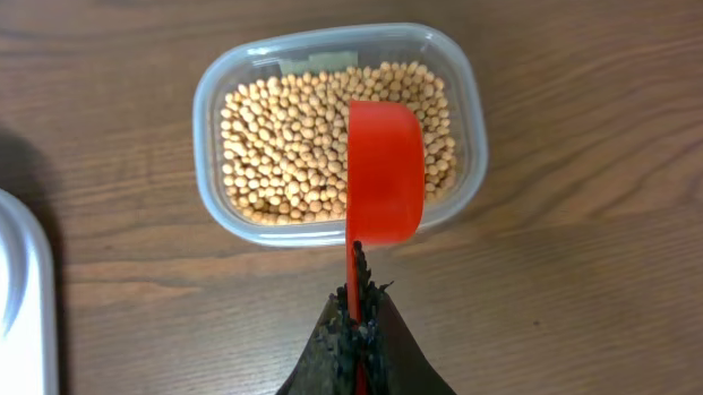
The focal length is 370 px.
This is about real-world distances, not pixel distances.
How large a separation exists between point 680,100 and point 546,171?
0.120m

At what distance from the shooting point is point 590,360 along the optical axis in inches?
9.95

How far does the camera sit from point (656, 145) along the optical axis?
27.4 centimetres

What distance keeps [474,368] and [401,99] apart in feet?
0.619

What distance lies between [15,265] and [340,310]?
26.3 cm

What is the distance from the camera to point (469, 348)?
0.255 meters

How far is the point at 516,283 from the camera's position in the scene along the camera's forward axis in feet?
0.855

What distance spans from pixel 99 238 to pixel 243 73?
0.168m

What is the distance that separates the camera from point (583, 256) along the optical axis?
10.33 inches

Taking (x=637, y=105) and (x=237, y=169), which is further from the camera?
(x=637, y=105)

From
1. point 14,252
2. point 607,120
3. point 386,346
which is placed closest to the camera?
point 386,346

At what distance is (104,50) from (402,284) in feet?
0.972

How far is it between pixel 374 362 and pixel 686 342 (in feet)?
0.978

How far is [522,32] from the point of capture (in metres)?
0.288

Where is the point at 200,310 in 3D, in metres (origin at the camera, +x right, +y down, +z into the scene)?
(-0.107, 0.080, 0.260)

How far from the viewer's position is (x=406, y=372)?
0.059 meters

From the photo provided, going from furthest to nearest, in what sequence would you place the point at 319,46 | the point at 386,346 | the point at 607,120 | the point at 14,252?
1. the point at 607,120
2. the point at 14,252
3. the point at 319,46
4. the point at 386,346

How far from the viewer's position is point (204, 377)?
25.4 cm

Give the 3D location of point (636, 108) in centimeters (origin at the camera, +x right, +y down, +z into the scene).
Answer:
(21.7, -6.8, 27.8)

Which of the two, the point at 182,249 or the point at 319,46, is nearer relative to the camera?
the point at 319,46

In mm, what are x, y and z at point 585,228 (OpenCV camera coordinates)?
(170, 22, 265)

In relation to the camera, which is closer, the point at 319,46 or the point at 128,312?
the point at 319,46

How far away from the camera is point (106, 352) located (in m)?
0.256
